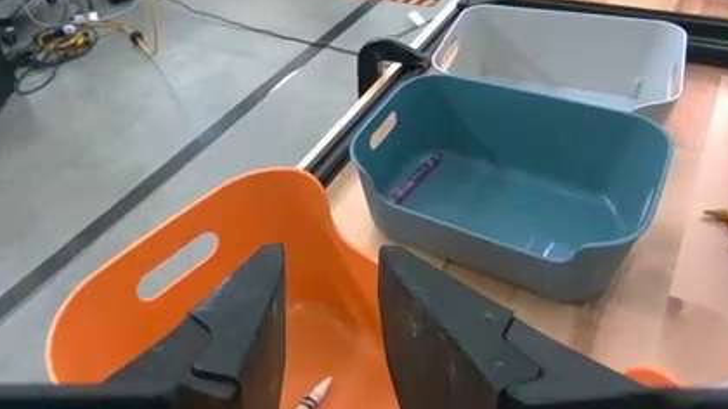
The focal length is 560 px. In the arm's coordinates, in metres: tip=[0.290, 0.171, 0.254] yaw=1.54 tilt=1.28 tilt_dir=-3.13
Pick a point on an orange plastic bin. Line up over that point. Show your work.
Orange plastic bin: pixel (148, 286)
Spot straight below the gripper: below the image
Gap right in the image ≈ -0.120 m
Gap up in the image ≈ 0.163 m
Image right, in the arm's axes = (cos(yaw), sin(yaw)) = (cos(1.54), sin(1.54)) = (0.031, 1.000)
Image up, in the arm's axes = (-sin(yaw), cos(yaw)) = (-1.000, 0.031)
Move = gap right * image right + gap up * image up = -0.120 * (0.031, 1.000) + 0.163 * (-1.000, 0.031) = (-0.167, -0.115) m
Target = tip + move = (0.290, 0.171) + (-0.167, -0.115) = (0.123, 0.056) m
Length of the move = sqrt((-0.167)^2 + (-0.115)^2) = 0.203 m
Lined up already (within 0.02 m)? 0.203 >= 0.02, so no
